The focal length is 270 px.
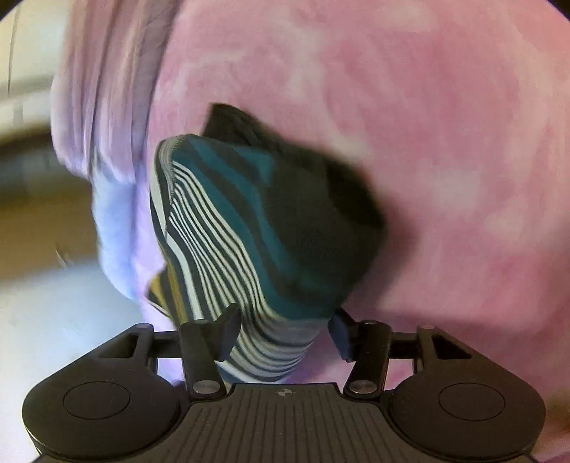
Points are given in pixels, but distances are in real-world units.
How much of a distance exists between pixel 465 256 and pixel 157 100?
0.48 meters

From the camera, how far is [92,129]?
458 millimetres

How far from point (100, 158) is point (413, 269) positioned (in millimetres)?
750

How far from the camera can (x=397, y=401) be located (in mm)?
50

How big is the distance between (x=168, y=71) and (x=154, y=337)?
0.40 meters

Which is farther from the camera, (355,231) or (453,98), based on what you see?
(355,231)

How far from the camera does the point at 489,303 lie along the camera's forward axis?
3.23 inches

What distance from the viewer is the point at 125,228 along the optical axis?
0.79m

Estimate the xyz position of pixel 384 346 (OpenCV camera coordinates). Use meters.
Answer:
(0.031, 0.032, 0.075)

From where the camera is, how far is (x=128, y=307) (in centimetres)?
155.1

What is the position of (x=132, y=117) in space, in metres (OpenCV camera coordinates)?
(-0.374, -0.309, 0.504)

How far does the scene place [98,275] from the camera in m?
1.56

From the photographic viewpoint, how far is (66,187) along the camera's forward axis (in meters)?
1.74

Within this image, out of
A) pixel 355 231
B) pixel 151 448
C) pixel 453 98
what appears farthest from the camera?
pixel 355 231

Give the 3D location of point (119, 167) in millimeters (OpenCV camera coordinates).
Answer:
(-423, -194, 549)

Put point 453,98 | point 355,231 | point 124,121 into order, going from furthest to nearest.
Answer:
point 124,121, point 355,231, point 453,98

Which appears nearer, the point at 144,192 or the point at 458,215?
the point at 458,215

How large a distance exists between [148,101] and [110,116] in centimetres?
11.9

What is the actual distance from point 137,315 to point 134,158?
4.512 feet

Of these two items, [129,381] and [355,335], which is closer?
[129,381]

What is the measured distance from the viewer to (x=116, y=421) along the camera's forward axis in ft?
0.12

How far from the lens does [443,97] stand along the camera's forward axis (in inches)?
3.16
